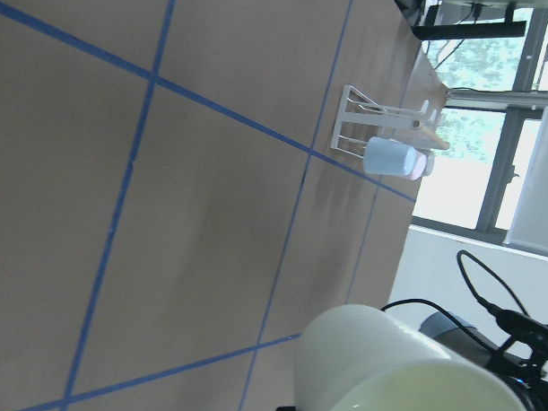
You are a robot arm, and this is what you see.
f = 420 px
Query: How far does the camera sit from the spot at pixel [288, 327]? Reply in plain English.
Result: The camera is 36 in from the spot at pixel [288, 327].
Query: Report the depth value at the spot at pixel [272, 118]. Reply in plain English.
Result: 27 in or so.
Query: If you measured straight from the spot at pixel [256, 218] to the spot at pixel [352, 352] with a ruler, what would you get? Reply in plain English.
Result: ~22 in
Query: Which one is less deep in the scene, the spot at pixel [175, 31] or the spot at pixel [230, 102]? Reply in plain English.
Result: That would be the spot at pixel [175, 31].
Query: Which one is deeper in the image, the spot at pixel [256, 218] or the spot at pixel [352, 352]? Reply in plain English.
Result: The farther one is the spot at pixel [256, 218].
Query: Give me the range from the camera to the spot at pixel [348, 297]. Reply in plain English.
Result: Approximately 45 in.
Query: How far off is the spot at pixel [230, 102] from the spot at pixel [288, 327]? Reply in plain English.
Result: They're about 21 in apart.
